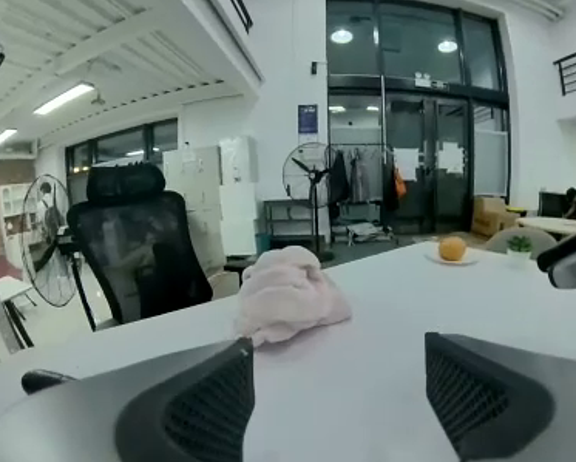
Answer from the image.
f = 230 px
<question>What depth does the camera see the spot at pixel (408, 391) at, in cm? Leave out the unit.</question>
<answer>20.2</answer>
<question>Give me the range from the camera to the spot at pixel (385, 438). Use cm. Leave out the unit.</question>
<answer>15.8</answer>
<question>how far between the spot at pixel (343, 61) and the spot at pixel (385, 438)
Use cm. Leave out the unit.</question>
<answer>436.5</answer>
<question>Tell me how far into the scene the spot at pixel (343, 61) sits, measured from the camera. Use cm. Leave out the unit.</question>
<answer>324.3</answer>
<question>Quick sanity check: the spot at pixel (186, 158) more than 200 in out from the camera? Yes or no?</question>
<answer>No</answer>
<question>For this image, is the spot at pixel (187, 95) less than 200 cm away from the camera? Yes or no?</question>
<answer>No</answer>
